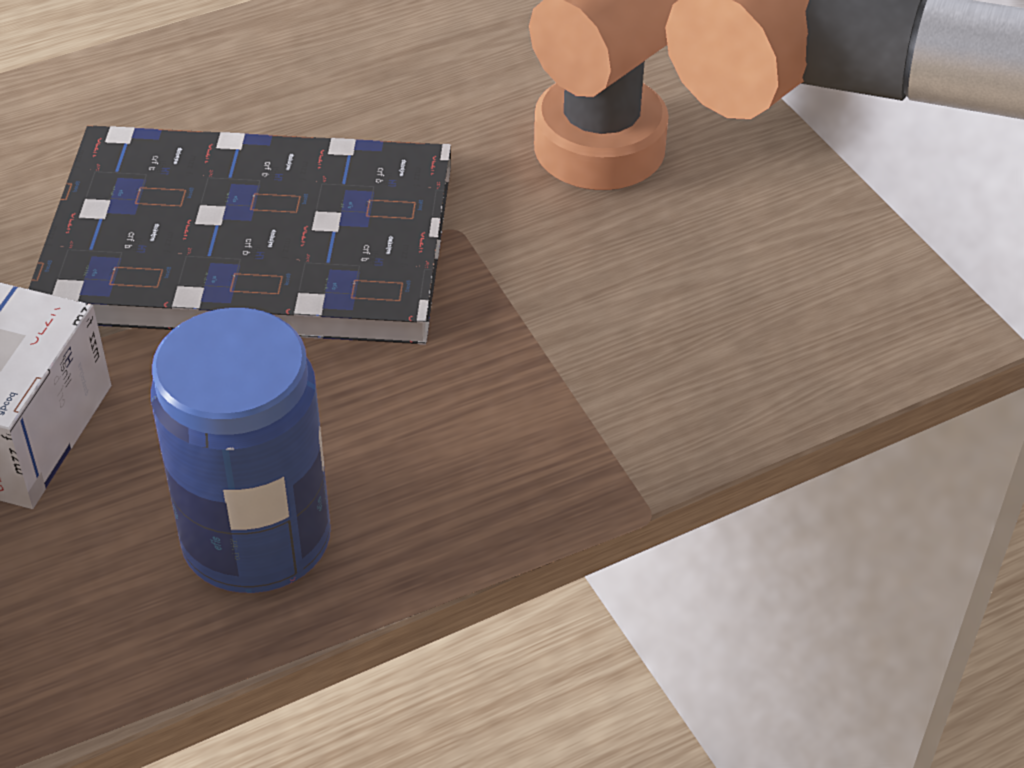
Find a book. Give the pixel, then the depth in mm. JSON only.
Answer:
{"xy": [250, 231], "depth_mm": 1096}

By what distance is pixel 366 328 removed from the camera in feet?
3.461

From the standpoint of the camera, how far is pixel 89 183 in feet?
3.691

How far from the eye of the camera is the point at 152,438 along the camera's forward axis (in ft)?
3.306

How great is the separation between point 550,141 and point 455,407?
0.694 feet

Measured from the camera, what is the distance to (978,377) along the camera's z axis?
1.047 m

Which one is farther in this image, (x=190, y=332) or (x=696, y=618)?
(x=696, y=618)

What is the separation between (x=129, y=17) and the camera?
260.2 cm

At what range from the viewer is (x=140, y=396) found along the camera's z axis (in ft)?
3.376

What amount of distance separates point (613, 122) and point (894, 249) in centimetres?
19.4

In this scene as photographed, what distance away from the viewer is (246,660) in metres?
0.908

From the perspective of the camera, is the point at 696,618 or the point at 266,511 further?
the point at 696,618

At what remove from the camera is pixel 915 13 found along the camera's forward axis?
2.646ft

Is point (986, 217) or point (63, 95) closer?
point (986, 217)

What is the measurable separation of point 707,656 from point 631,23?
0.786 meters

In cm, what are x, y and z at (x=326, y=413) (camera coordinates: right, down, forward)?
(-10.6, 1.7, 102.2)

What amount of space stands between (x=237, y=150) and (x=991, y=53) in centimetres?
52.6

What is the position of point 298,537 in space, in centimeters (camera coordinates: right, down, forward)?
(-10.9, 7.8, 91.2)
